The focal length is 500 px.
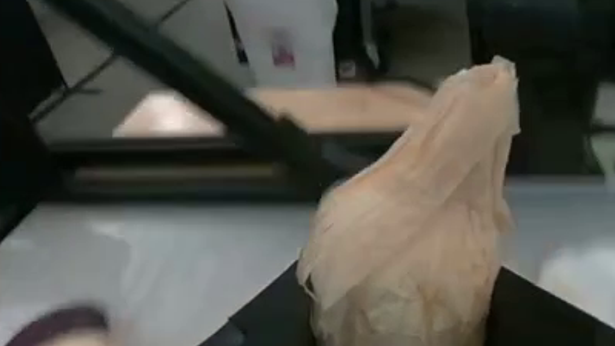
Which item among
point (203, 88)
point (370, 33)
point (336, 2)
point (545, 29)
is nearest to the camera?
point (545, 29)

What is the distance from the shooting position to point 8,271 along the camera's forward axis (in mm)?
322

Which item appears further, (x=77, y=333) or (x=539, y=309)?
(x=77, y=333)

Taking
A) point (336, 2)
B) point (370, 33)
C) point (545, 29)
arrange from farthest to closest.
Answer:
point (370, 33) > point (336, 2) > point (545, 29)

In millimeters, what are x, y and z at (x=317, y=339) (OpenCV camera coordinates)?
(2, 29, 87)

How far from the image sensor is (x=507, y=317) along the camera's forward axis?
8.0cm

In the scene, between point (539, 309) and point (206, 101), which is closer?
point (539, 309)

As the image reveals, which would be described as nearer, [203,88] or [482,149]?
[482,149]

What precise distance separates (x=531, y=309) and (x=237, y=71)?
235.8 cm

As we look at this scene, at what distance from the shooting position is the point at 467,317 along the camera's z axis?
0.267 ft

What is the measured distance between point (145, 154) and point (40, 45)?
8.290ft

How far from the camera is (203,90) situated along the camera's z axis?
29.8cm

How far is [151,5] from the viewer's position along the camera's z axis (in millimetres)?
3107

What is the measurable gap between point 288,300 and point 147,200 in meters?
0.295

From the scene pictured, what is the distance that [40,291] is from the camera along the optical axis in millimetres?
302

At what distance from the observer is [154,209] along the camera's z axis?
353 millimetres

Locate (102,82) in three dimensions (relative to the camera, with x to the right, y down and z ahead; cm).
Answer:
(-98.4, -43.5, 251.6)

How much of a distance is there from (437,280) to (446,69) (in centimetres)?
215.1

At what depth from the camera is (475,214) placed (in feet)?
0.280

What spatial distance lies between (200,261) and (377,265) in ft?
0.779

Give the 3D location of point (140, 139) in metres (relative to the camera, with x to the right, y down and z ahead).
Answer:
(-0.126, -0.025, 0.394)

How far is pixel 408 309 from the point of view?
80 millimetres

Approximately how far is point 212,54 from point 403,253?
2.573 m
